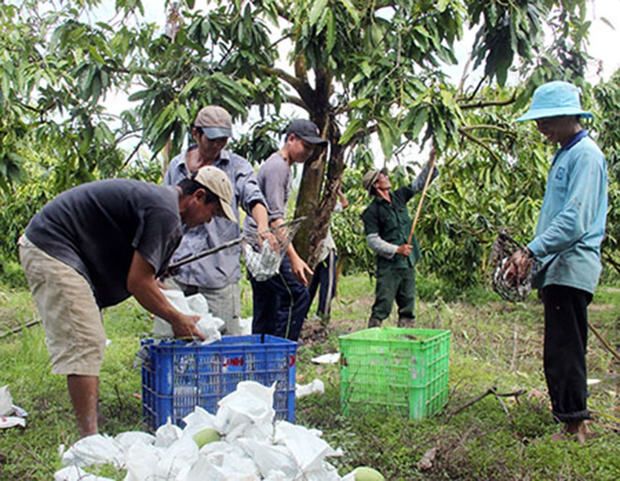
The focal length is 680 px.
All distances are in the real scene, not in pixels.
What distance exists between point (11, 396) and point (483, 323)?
524 cm

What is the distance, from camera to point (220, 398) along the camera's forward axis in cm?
305

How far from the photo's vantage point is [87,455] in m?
2.48

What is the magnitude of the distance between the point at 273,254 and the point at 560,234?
1376 mm

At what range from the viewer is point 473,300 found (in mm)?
10219

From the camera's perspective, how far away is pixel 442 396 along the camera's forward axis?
12.4 ft

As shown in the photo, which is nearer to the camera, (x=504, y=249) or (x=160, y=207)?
(x=160, y=207)

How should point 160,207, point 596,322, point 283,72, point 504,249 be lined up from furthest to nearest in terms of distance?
1. point 596,322
2. point 283,72
3. point 504,249
4. point 160,207

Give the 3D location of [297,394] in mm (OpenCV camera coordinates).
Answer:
(-71, 876, 3889)

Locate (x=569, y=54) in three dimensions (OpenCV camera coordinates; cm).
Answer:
(155, -111, 408)

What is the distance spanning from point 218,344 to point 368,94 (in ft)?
5.08

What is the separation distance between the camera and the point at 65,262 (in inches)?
106

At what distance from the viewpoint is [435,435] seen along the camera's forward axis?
3.12m

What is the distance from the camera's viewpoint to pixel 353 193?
34.2 feet

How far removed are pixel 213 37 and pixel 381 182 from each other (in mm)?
1948

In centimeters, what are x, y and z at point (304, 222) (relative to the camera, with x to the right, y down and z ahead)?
(-4, -14, 540)

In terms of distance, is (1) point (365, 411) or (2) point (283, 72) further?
(2) point (283, 72)

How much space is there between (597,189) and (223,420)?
192 centimetres

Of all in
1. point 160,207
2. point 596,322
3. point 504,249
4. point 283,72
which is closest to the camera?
point 160,207

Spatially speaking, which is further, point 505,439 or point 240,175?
point 240,175

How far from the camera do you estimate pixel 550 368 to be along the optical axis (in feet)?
10.2

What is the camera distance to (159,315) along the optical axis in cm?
285

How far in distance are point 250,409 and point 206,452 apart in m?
0.27
